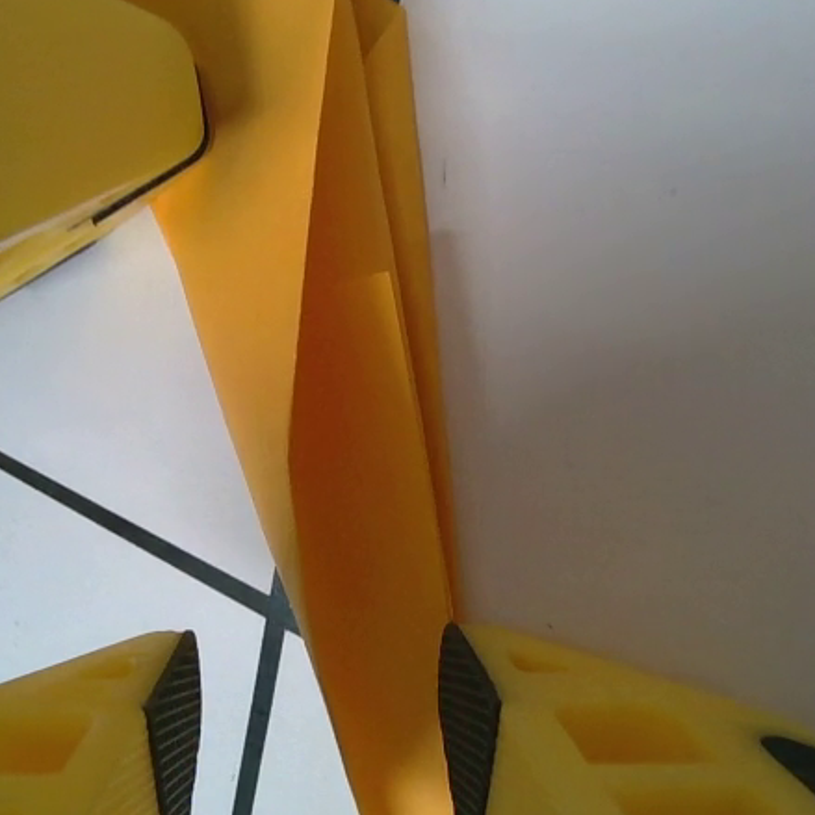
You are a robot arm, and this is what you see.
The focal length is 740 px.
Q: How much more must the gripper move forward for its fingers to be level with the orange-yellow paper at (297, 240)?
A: Approx. 1.3 inches.
